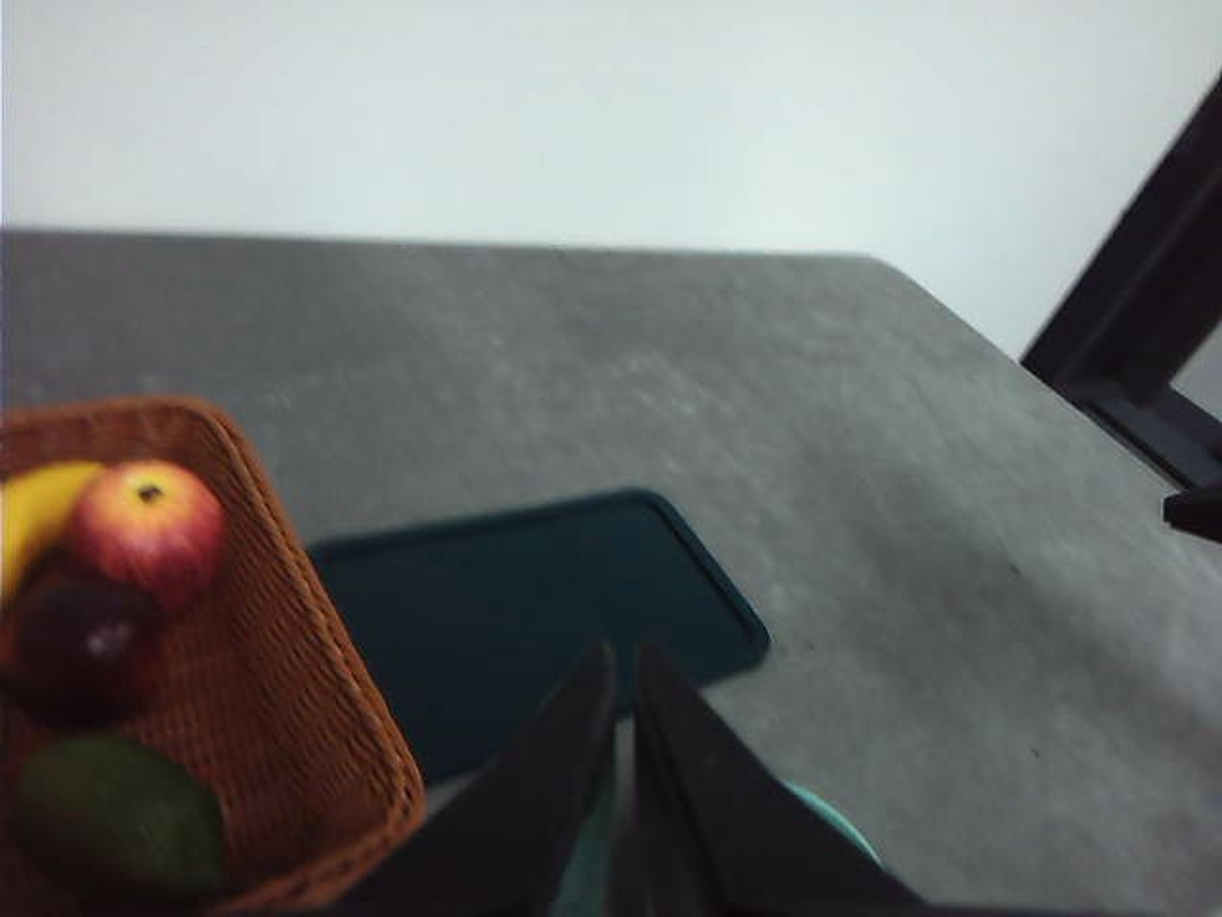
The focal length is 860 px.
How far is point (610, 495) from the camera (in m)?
0.638
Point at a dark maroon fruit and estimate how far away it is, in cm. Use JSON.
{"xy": [83, 648], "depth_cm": 35.6}
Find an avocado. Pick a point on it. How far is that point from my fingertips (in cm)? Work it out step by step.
Where the fingertips would meet: pixel (632, 667), depth ≈ 12.3 cm
Avocado: pixel (121, 820), depth ≈ 32.4 cm
Ahead = object depth - fingertip depth = 32.4 - 12.3 = 20.1 cm
Right of the fingertips ≈ -18.9 cm
Down from the fingertips ≈ 10.5 cm
Straight-line distance = sqrt(ahead^2 + right^2 + down^2) = sqrt(20.1^2 + (-18.9)^2 + 10.5^2) = 29.5 cm
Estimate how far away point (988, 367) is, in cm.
106.4
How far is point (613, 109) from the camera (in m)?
0.847
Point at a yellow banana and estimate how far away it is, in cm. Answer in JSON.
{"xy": [39, 512], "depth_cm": 41.3}
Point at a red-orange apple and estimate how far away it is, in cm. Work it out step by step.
Pixel: (146, 533)
Opposite edges: (124, 581), (181, 467)
Size in the image = sqrt((181 - 124)^2 + (581 - 467)^2) = 127 px
True size ≈ 6.1 cm
Depth = focal length * true size / size in the image = 860 * 6.1 / 127 = 41.3 cm
